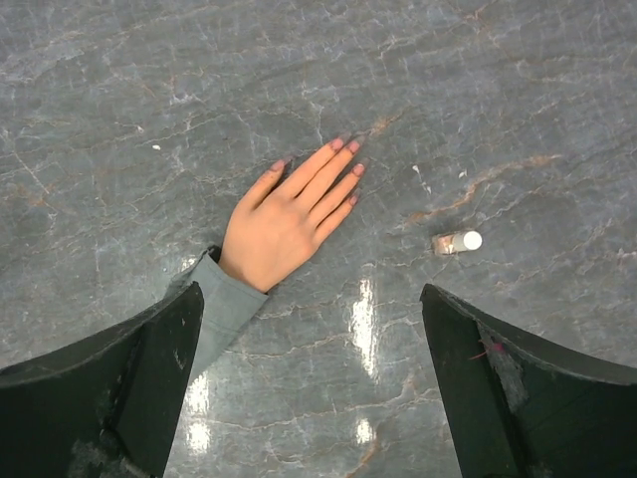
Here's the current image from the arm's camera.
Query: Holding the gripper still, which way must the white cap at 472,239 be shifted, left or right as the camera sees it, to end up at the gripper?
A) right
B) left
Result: B
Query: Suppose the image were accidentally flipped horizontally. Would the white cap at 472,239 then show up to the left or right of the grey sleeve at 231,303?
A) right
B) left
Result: B
